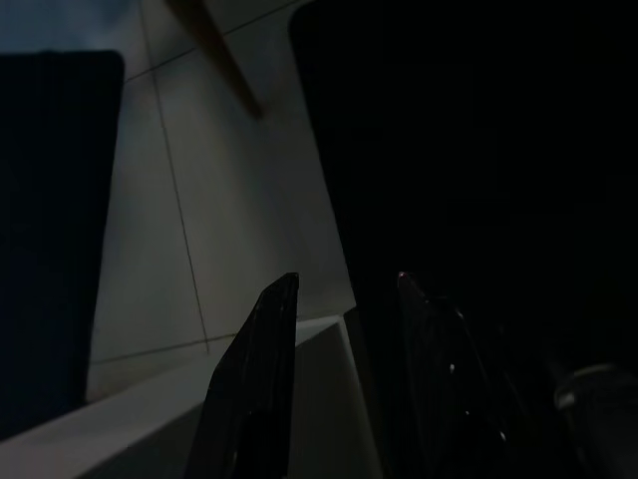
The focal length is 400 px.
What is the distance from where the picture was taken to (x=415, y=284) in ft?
0.33

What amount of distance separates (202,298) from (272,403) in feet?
2.59

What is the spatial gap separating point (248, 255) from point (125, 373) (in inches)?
14.80

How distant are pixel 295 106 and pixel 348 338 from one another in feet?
1.51

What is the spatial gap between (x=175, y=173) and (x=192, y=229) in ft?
0.43

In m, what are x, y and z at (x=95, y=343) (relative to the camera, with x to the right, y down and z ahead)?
(-0.503, 0.221, 0.881)

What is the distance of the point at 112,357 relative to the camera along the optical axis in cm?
86.2

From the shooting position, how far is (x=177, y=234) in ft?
2.79

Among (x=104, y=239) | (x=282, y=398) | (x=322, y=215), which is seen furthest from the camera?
(x=104, y=239)

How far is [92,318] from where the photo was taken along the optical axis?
893mm

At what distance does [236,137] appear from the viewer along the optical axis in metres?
0.82

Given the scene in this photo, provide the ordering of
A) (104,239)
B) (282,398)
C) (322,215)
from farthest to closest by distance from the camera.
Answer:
(104,239) > (322,215) > (282,398)

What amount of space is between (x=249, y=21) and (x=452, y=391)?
0.93m

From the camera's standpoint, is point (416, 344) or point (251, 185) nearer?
point (416, 344)

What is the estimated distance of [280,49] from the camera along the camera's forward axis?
816mm

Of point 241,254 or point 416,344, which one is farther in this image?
point 241,254

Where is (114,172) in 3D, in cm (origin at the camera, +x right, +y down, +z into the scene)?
(-48.1, -16.6, 91.9)

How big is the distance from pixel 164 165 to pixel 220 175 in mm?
148

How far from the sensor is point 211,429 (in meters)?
0.06

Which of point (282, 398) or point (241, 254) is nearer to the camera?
point (282, 398)

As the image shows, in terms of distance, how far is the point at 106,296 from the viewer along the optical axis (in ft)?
2.92

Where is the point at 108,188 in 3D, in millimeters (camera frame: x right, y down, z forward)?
(-495, -129, 920)

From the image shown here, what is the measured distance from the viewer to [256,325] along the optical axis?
8.2cm
